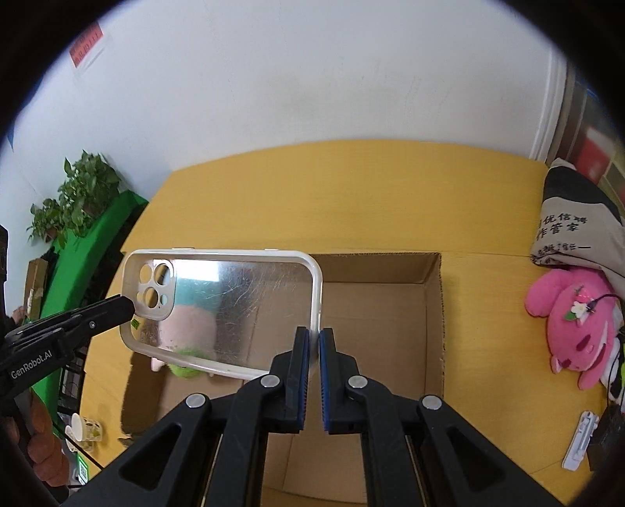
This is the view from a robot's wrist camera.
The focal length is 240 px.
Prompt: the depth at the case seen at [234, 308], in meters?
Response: 0.152 metres

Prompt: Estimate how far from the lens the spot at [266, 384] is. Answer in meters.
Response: 0.076 metres

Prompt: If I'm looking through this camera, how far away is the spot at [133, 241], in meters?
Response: 0.573 metres

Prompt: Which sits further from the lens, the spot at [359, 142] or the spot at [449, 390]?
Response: The spot at [359, 142]

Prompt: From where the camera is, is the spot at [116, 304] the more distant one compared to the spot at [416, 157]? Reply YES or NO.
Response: NO

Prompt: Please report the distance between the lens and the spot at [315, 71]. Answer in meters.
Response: 0.437 metres

